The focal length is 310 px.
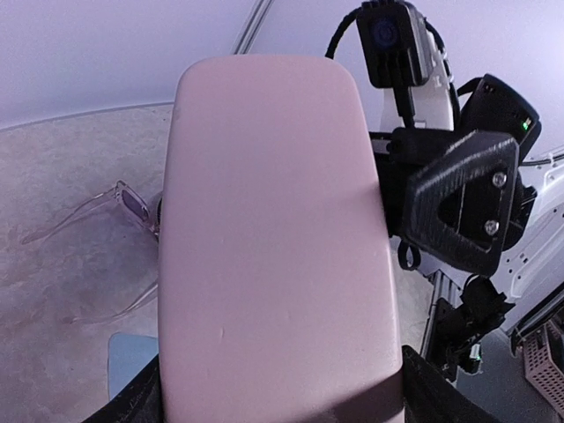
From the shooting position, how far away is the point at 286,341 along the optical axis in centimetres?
7.3

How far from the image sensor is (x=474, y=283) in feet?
1.428

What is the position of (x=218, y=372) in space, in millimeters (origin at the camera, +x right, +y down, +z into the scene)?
(-16, 40, 69)

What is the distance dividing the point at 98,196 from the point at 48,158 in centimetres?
11.3

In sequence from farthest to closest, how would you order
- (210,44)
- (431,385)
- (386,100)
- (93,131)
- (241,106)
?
1. (210,44)
2. (93,131)
3. (386,100)
4. (241,106)
5. (431,385)

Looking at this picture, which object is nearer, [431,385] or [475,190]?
[431,385]

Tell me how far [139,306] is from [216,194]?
269 millimetres

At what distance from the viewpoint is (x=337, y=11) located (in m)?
0.602

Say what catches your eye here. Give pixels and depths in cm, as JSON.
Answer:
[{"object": "oblong pink case", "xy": [273, 229], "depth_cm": 8.3}]

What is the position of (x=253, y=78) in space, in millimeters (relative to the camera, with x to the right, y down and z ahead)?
(-10, -46, 101)

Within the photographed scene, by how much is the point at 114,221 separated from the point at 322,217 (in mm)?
351

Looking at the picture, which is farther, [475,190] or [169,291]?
[475,190]

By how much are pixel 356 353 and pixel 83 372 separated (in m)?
0.265

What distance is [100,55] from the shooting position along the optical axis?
0.448 metres

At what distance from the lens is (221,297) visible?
0.076 m

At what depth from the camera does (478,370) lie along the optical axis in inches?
17.95

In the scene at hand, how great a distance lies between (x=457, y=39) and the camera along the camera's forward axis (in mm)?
498

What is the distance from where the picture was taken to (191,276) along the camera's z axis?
0.077m
